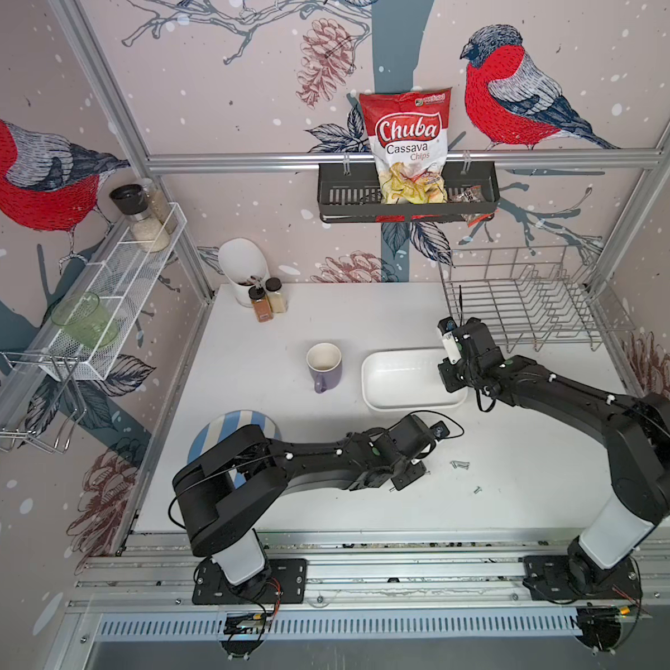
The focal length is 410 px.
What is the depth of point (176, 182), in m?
1.015
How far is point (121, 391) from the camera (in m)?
0.897
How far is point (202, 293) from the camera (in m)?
1.252
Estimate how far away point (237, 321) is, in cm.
117.8
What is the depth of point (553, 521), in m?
0.819
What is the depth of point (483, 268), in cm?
123.9
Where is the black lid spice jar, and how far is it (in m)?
(132, 200), 0.799 m
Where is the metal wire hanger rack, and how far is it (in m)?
(35, 398), 0.681 m
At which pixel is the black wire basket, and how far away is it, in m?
(346, 195), 0.952 m
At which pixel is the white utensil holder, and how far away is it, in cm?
(245, 263), 112.9 cm
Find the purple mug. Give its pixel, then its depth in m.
(324, 359), 0.988 m
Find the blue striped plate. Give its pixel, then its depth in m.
(221, 427), 0.950 m
